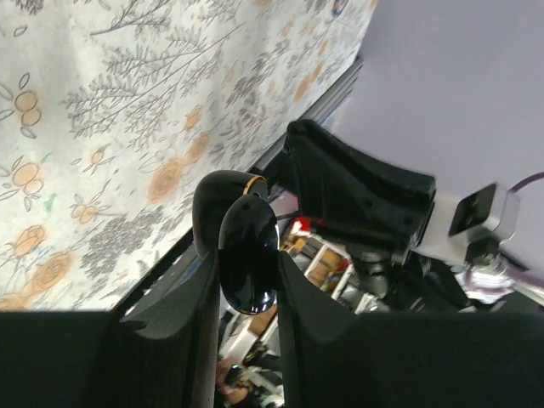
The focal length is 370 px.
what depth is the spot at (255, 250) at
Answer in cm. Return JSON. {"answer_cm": 13.4}
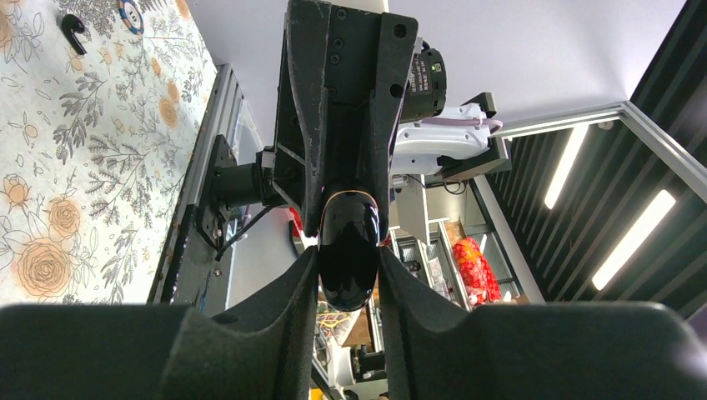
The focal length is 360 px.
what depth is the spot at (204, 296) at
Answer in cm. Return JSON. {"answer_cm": 45.3}
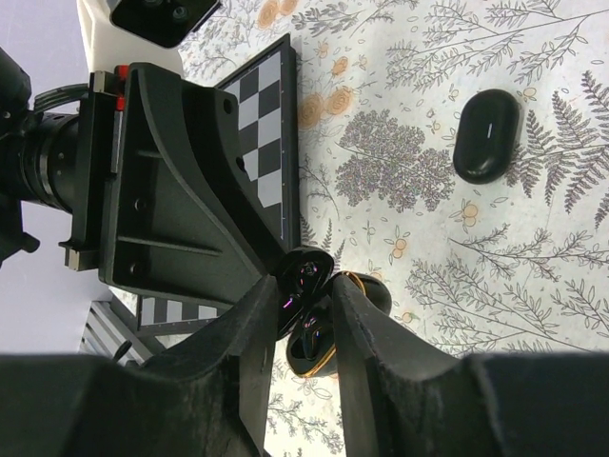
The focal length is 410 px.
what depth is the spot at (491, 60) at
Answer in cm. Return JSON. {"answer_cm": 31.0}
